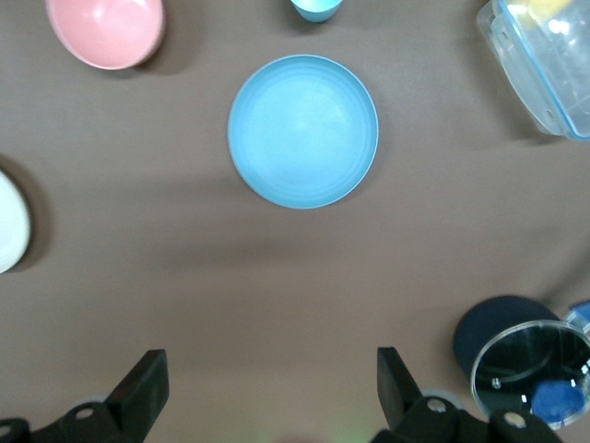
depth at the blue plate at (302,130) - 487 mm
the blue plate side-to-side offset from the gripper axis - 22 mm to the right
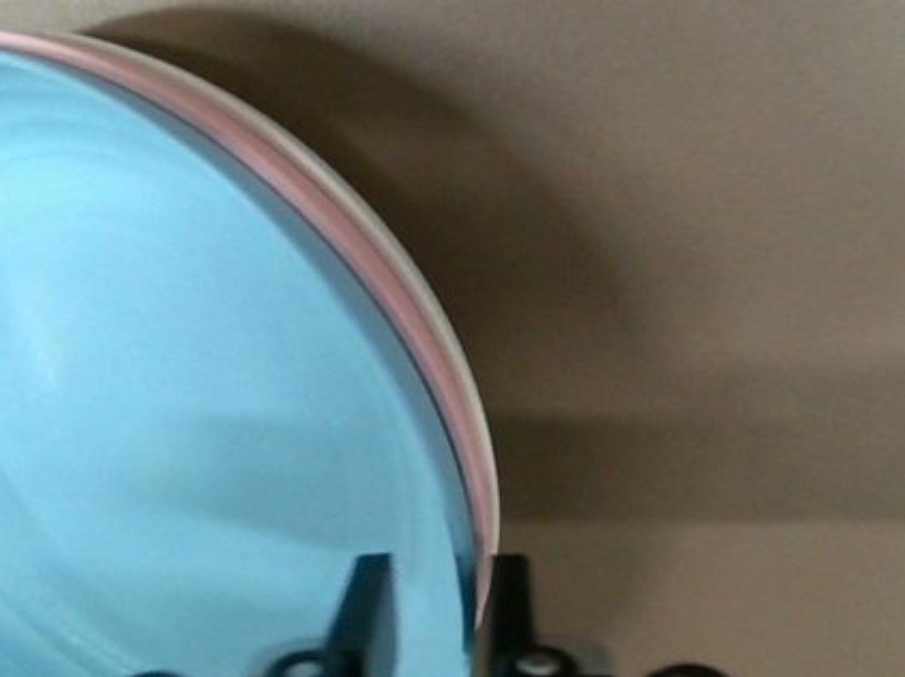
depth at the pink plate at (417,324) - 146 mm
the pink plate at (417,324) side-to-side offset from the gripper axis - 3 mm to the left
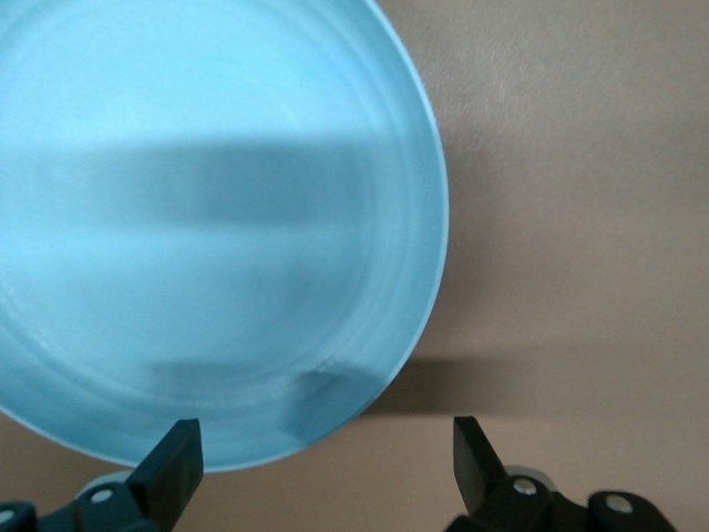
depth at the blue plate at (211,221) - 160 mm
the blue plate at (211,221) side-to-side offset from the gripper axis - 44 mm to the left
